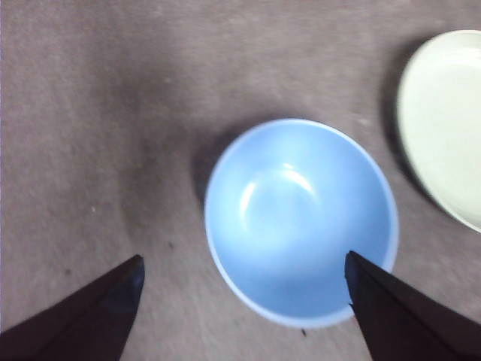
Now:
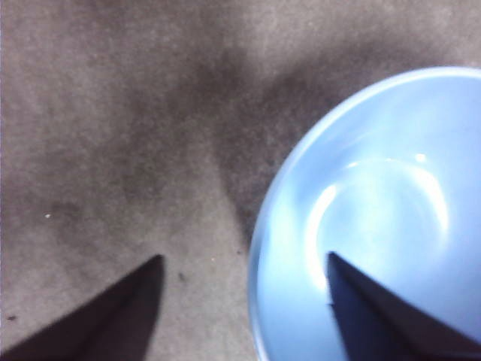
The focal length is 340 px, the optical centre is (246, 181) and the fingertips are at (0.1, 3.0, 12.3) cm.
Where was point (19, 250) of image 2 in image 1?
[75, 229]
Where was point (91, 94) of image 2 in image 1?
[119, 141]
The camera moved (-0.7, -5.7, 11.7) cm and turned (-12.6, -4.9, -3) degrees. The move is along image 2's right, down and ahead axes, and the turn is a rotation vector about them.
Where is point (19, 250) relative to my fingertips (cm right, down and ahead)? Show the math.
Match in image 1: (75, 229)
Lens distortion: small
Without the rotation = (75, 229) rotated by (12.6, 4.9, 3) degrees = (110, 146)
Disparity in y = 146 - 250 = -104 px
Pixels from centre = 146 - 181 = -35 px
Depth = (focal length × move down - pixels from centre × move ahead) / disparity = (340 × (-5.7) - (-35) × 11.7) / (-104) = (-1938 - (-409.5)) / (-104) = -1528.5 / (-104) = 14.7 cm
Right of the camera = (x - centre x) × depth / focal length = (19 - 246) × 14.7 / 340 = -9.8 cm
Down from the camera = (y - centre y) × depth / focal length = (250 - 181) × 14.7 / 340 = 3.0 cm
Offset = (right, down, depth) - fingertips = (-9.8, 3.0, 14.7) - (0.1, 3.0, 12.3) = (-9.9, 0.0, 2.4) cm
Between the fingers? no
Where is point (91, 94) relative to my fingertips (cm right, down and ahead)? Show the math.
Match in image 1: (119, 141)
Lens distortion: small
Without the rotation = (119, 141) rotated by (12.6, 4.9, 3) degrees = (150, 58)
Disparity in x = 150 - 91 = 59 px
Pixels from centre = 150 - 246 = -96 px
Depth = (focal length × move right - pixels from centre × move ahead) / disparity = (340 × (-0.7) - (-96) × 11.7) / 59 = (-238 - (-1123.2)) / 59 = 885.2 / 59 = 15.0 cm
Right of the camera = (x - centre x) × depth / focal length = (91 - 246) × 15.0 / 340 = -6.8 cm
Down from the camera = (y - centre y) × depth / focal length = (94 - 181) × 15.0 / 340 = -3.8 cm
Offset = (right, down, depth) - fingertips = (-6.8, -3.8, 15.0) - (0.1, 3.0, 12.3) = (-6.9, -6.8, 2.7) cm
Between the fingers? no
